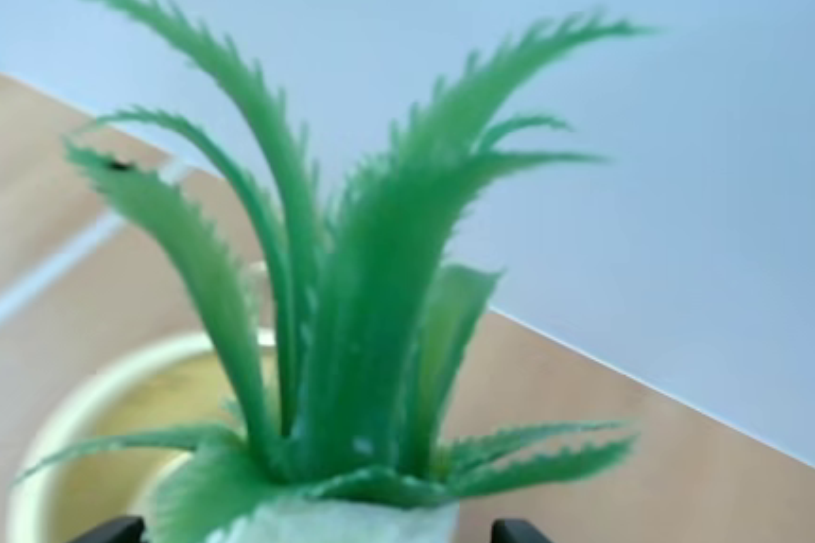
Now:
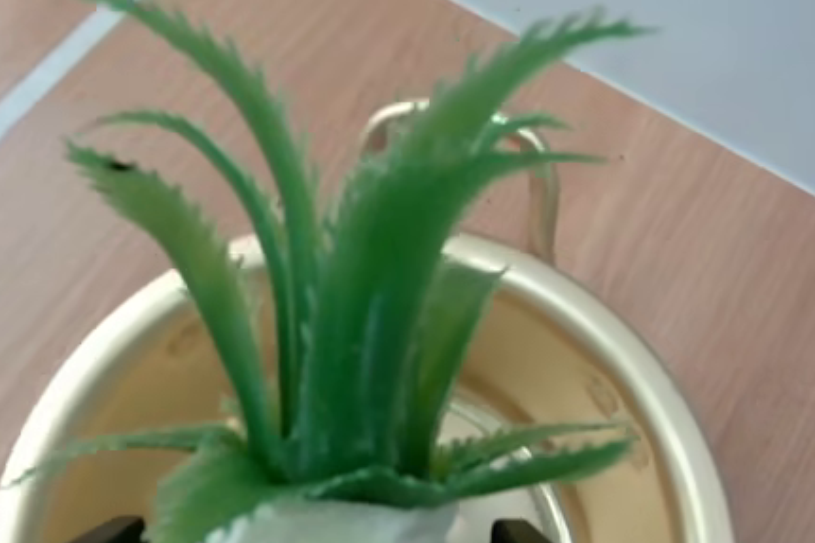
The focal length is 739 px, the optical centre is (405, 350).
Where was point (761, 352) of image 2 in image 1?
[456, 415]
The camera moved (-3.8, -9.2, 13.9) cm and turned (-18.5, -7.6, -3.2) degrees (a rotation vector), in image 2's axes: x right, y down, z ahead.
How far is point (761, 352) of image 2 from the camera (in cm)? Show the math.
Match in image 1: (456, 415)
Lens distortion: small
Without the rotation = (456, 415) rotated by (18.5, 7.6, 3.2) degrees = (562, 177)
Parallax in x = 562 - 761 = -199 px
Pixels from centre = 562 - 405 = 157 px
Depth = (focal length · move right - pixels from centre · move ahead) / parallax = (739 · (-3.8) - 157 · 13.9) / (-199) = (-2808.2 - 2182.3) / (-199) = -4990.5 / (-199) = 25.1 cm
